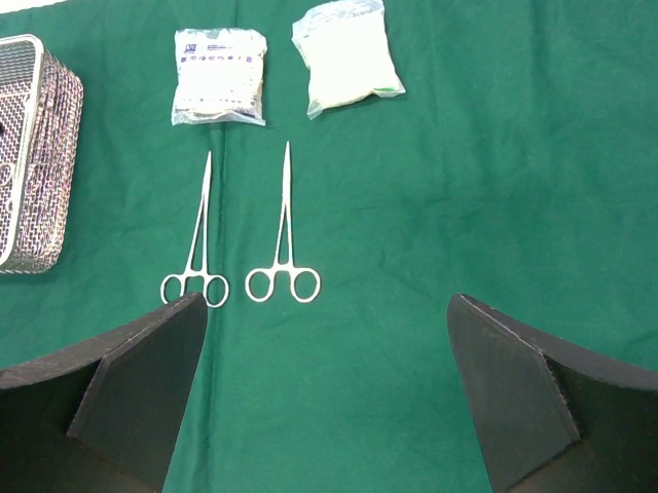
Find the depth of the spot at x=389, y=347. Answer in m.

0.346 m.

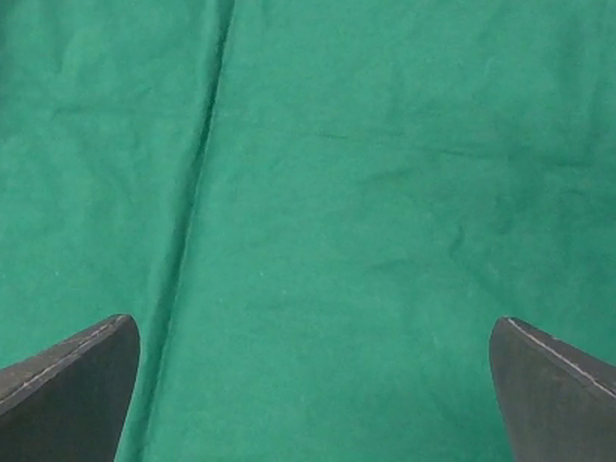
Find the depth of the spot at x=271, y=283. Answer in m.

0.347 m.

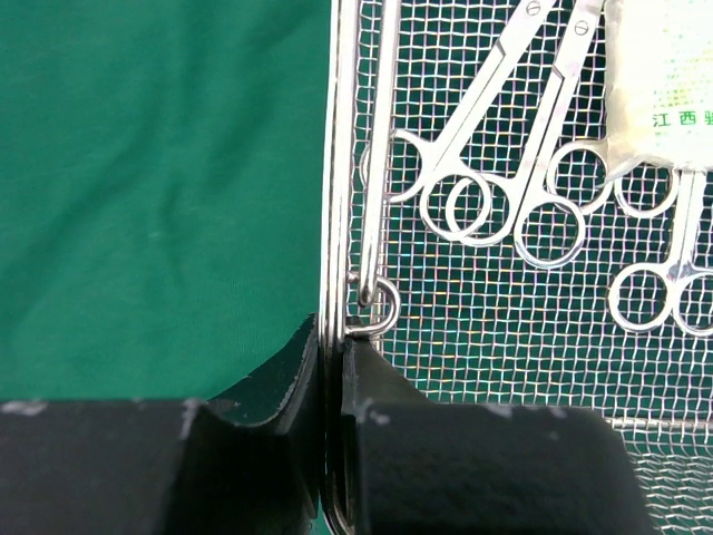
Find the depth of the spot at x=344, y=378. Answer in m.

0.091 m.

